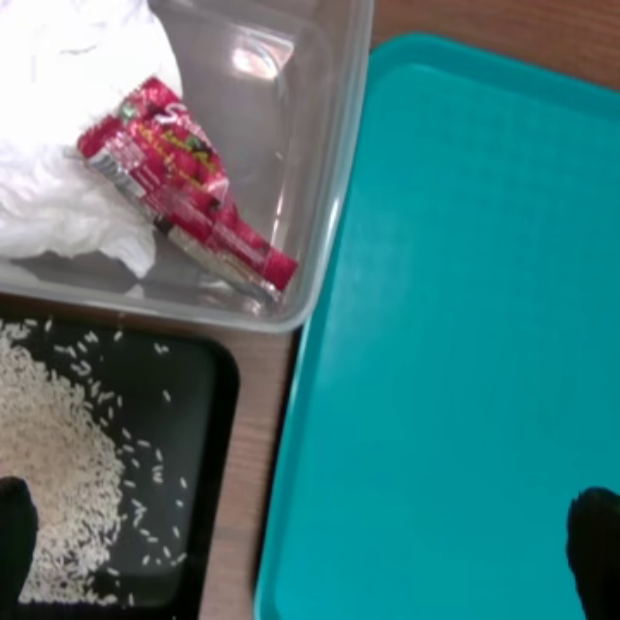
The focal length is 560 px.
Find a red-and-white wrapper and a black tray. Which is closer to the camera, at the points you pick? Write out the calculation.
Red-and-white wrapper: at (148, 147), depth ≈ 29.3 cm
Black tray: at (183, 422), depth ≈ 34.3 cm
Depths: 29.3 < 34.3
Closer: red-and-white wrapper
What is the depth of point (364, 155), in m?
0.36
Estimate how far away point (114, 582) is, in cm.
34.0
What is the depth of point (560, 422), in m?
0.40
